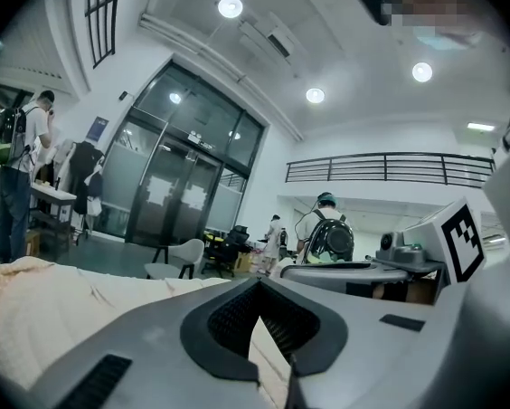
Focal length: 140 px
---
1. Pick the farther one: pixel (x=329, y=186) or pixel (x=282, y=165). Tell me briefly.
Pixel (x=282, y=165), it's more distant.
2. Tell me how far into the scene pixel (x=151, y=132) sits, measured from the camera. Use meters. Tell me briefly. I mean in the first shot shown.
Close to 2.39 m.
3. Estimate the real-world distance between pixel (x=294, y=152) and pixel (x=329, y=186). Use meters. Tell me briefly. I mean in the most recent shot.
Estimated: 2.04 m.
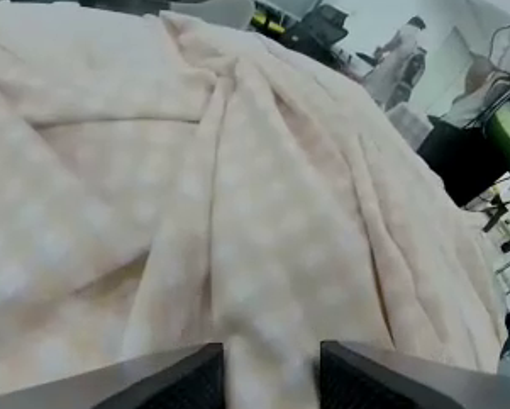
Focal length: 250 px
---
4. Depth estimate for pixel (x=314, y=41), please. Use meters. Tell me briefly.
Its depth is about 2.06 m.
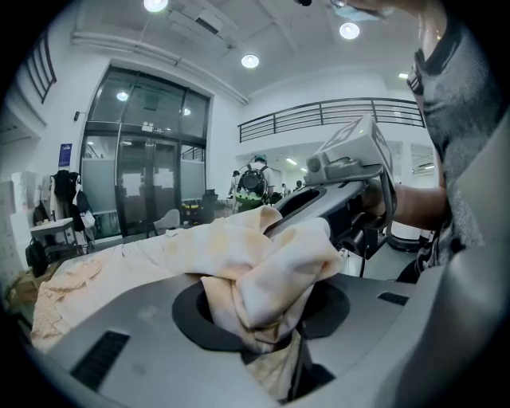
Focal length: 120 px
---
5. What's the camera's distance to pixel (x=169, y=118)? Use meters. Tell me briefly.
About 2.57 m from the camera.
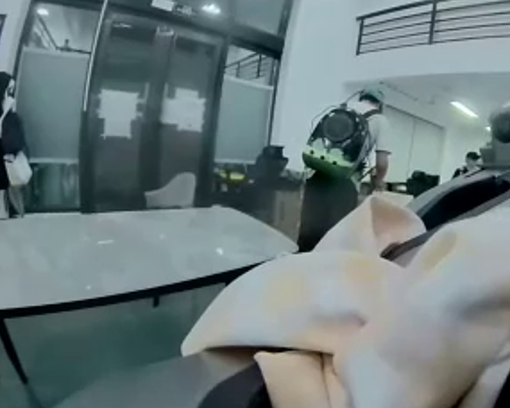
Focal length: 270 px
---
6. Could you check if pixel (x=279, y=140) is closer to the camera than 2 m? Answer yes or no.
No.
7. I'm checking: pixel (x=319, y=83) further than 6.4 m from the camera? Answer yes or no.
No.
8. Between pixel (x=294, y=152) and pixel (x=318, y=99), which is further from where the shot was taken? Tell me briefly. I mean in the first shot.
Looks like pixel (x=294, y=152).
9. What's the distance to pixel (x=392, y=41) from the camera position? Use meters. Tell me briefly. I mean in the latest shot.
I'd estimate 3.53 m.
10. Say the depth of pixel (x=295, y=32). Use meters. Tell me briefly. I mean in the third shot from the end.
The camera is 2.05 m from pixel (x=295, y=32).
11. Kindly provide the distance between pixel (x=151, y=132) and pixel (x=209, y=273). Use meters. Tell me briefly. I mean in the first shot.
The distance is about 3.18 m.
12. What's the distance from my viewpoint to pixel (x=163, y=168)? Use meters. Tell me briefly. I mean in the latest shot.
3.91 m or so.
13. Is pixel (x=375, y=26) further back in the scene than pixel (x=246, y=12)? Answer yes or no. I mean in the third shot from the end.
Yes.
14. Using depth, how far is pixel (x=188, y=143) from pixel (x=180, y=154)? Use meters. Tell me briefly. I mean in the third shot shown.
approx 0.50 m
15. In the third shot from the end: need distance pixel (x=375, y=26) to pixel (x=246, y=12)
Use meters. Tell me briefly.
It's about 2.99 m.
